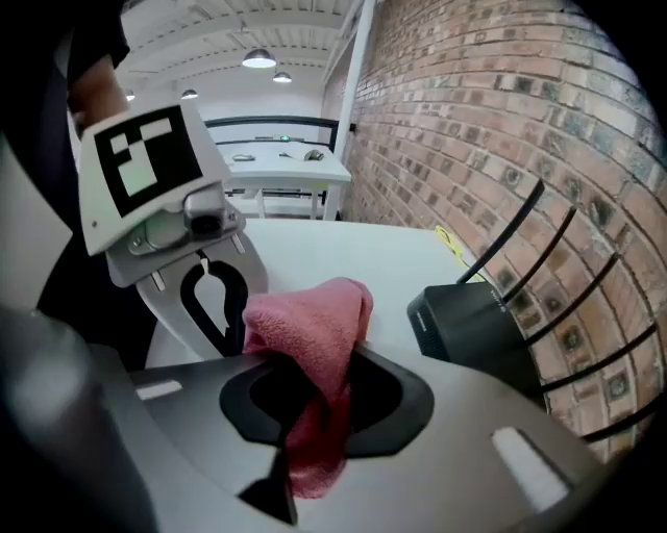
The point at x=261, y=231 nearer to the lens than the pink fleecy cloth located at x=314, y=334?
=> no
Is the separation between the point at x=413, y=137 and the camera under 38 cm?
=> no
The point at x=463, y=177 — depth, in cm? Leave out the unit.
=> 33.9
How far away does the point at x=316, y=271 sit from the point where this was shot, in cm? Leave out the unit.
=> 22.1
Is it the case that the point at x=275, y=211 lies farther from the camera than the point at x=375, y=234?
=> yes
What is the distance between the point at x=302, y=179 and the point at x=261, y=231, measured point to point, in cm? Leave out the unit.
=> 39.1
